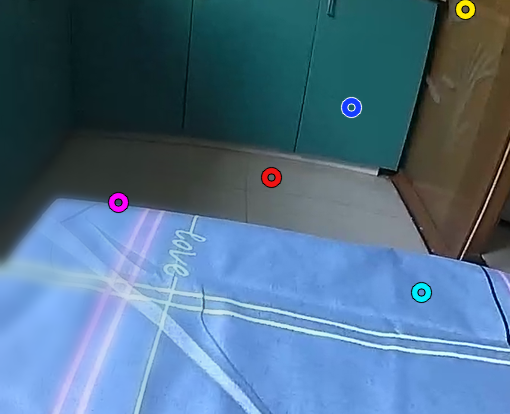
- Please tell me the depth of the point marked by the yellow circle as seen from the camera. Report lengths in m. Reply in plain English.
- The distance between the lens and the point marked by the yellow circle is 1.38m.
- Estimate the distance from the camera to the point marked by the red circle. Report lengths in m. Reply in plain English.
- Measured from the camera, the point marked by the red circle is 1.67m away.
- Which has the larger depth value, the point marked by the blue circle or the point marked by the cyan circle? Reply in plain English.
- From the camera's viewpoint, the farther of the point marked by the blue circle and the point marked by the cyan circle is the point marked by the blue circle.
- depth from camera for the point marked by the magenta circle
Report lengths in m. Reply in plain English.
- The estimated depth of the point marked by the magenta circle from the camera is 1.36m.
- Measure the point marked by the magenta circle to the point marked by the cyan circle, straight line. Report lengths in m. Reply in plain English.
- Between the point marked by the magenta circle and the point marked by the cyan circle, the distance is 1.13m.
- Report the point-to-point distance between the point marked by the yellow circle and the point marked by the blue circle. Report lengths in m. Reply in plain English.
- The distance of the point marked by the yellow circle from the point marked by the blue circle is about 0.58m.
